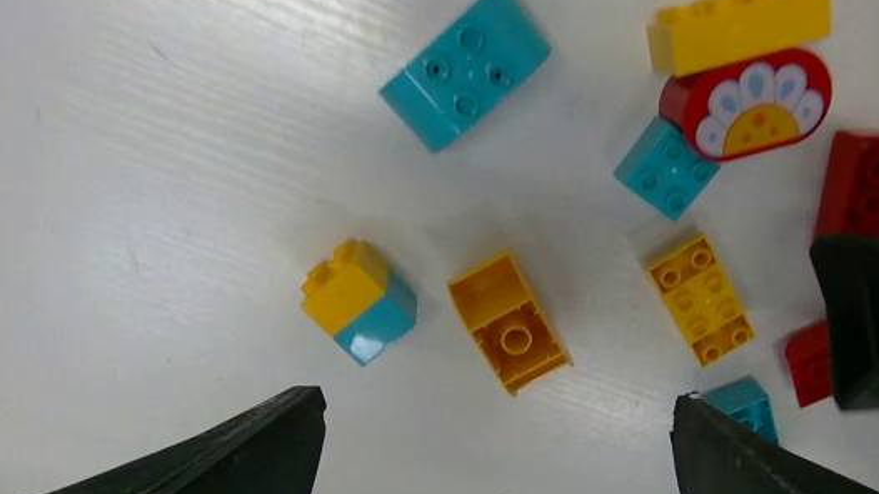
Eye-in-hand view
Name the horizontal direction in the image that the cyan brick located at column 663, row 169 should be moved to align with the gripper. left
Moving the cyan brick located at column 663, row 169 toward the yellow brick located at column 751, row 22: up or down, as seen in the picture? up
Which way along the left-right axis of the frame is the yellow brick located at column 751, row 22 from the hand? right
